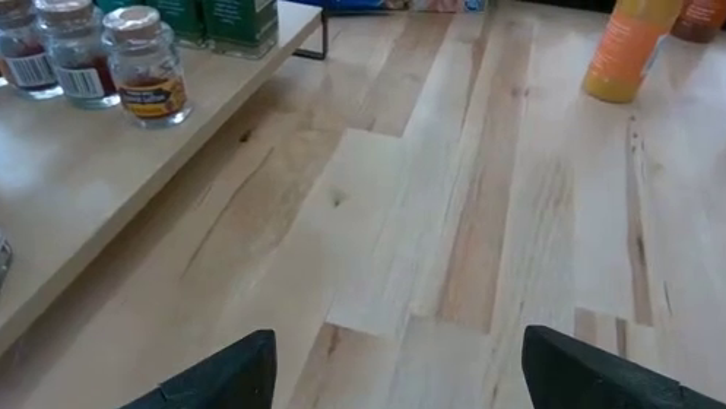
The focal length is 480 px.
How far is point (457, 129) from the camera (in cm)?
38.0
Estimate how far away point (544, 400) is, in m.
0.095
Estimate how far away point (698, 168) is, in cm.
35.5
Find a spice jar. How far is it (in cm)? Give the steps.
Position in the image: (145, 63)
Edges: (115, 74), (178, 59)
Apparent size = √((178 - 115)² + (74 - 59)²) = 65 px
Real size ≈ 3.7 cm
Distance = focal length × real size / apparent size = 480 × 3.7 / 65 = 27.3 cm
